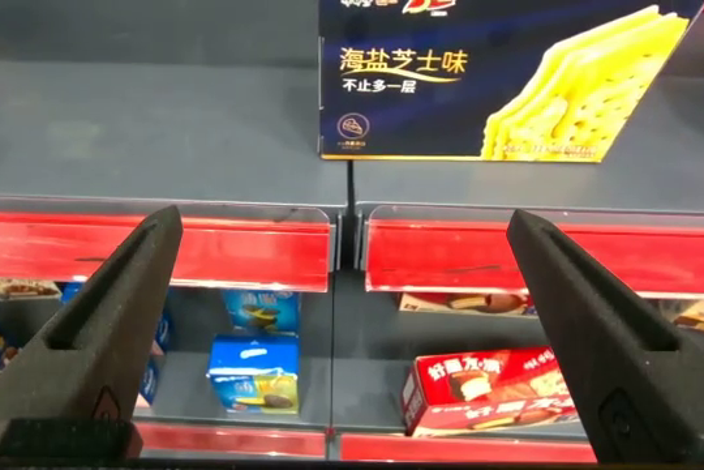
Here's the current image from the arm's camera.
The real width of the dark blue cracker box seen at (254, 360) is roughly 4 in.
